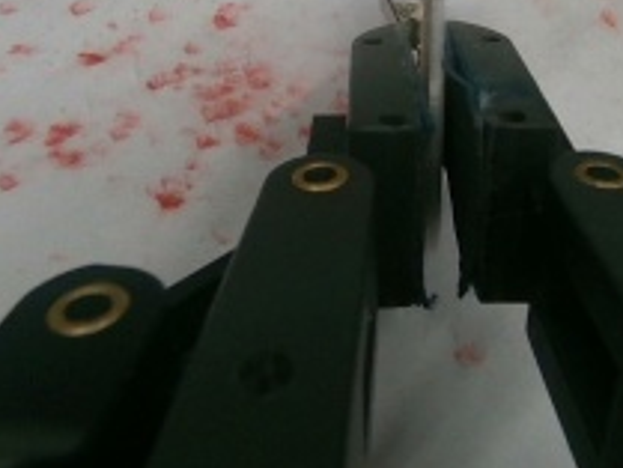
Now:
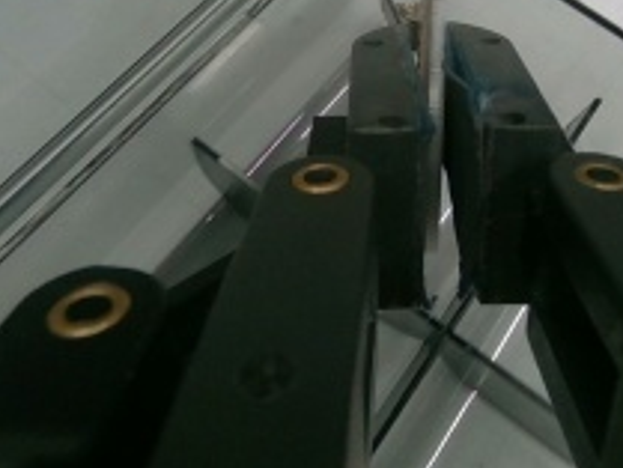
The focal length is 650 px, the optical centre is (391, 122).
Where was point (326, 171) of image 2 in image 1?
on the gripper
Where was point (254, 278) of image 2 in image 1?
on the gripper
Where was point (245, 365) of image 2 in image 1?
on the gripper
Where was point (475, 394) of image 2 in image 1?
out of view
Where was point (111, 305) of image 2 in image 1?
on the gripper
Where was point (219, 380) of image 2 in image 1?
on the gripper
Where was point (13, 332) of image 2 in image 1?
on the gripper
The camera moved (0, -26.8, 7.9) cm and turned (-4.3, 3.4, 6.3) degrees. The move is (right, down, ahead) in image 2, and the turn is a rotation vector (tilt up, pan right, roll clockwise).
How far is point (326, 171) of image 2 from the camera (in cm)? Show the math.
Match in image 1: it moves with the camera, so can't triangulate
Depth ≈ 7.9 cm
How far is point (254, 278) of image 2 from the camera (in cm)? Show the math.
Match in image 1: it moves with the camera, so can't triangulate
Depth ≈ 6.2 cm
